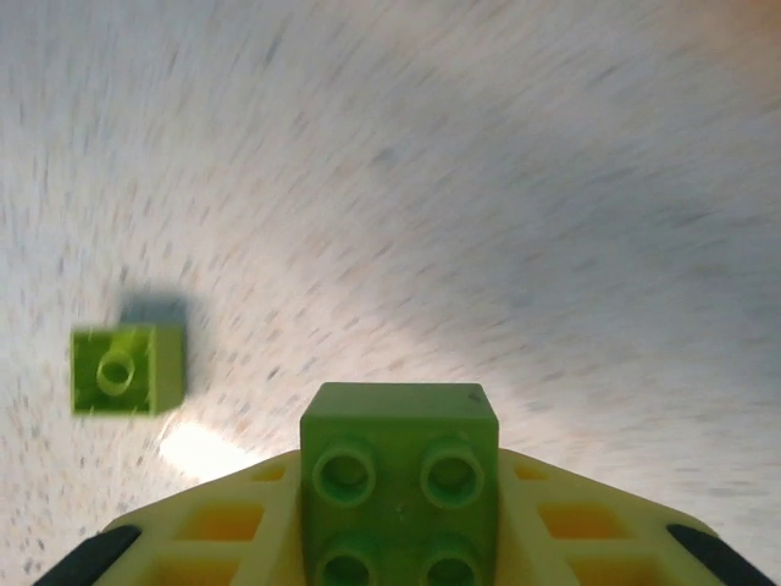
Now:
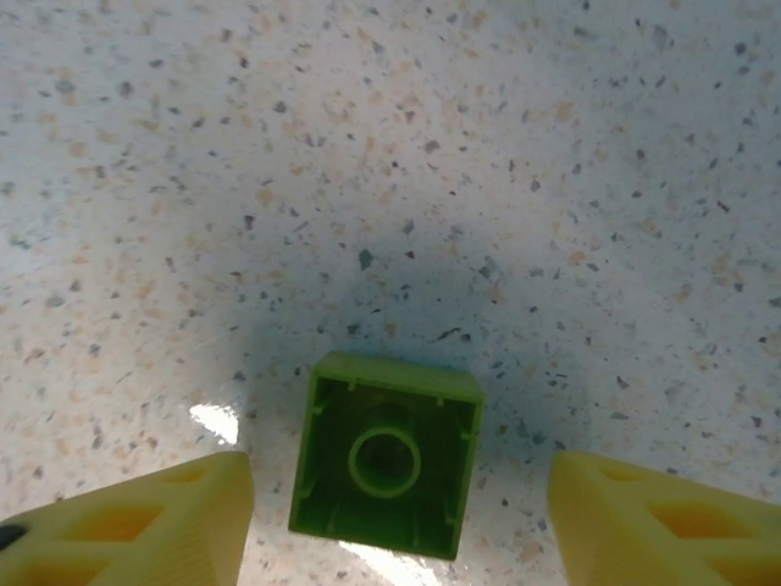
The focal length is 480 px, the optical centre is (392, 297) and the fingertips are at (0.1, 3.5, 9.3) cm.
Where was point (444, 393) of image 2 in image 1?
[134, 333]
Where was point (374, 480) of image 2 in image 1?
[113, 386]
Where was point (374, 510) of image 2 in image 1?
[116, 404]
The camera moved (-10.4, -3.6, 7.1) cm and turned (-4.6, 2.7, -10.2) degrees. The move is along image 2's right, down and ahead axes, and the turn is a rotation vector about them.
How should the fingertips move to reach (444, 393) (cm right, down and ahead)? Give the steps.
In image 1: (134, 333)
Lens distortion: small
With the camera's turn undone = (134, 333) rotated by (4.6, -2.7, 10.2) degrees = (105, 245)
Disparity in x = 105 - 444 = -339 px
Pixels from centre = 105 - 392 = -287 px
Depth = (focal length * move right - pixels from centre * move ahead) / disparity = (480 * (-10.4) - (-287) * 7.1) / (-339) = (-4992 - (-2037.7)) / (-339) = -2954.3 / (-339) = 8.7 cm
Right of the camera = (x - centre x) * depth / focal length = (444 - 392) * 8.7 / 480 = 0.9 cm
Down from the camera = (y - centre y) * depth / focal length = (393 - 297) * 8.7 / 480 = 1.7 cm
Offset = (right, down, depth) - fingertips = (0.9, 1.7, 8.7) - (0.1, 3.5, 9.3) = (0.8, -1.8, -0.6) cm
Is that point where the fingertips would close? maybe
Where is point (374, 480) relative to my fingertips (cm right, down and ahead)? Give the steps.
In image 1: (113, 386)
Lens distortion: small
With the camera's turn undone = (113, 386) rotated by (4.6, -2.7, 10.2) degrees = (76, 295)
Disparity in x = 76 - 374 = -298 px
Pixels from centre = 76 - 392 = -316 px
Depth = (focal length * move right - pixels from centre * move ahead) / disparity = (480 * (-10.4) - (-316) * 7.1) / (-298) = (-4992 - (-2243.6)) / (-298) = -2748.4 / (-298) = 9.2 cm
Right of the camera = (x - centre x) * depth / focal length = (374 - 392) * 9.2 / 480 = -0.3 cm
Down from the camera = (y - centre y) * depth / focal length = (480 - 297) * 9.2 / 480 = 3.5 cm
Offset = (right, down, depth) - fingertips = (-0.3, 3.5, 9.2) - (0.1, 3.5, 9.3) = (-0.4, 0.0, -0.1) cm
Is that point where the fingertips would close? yes
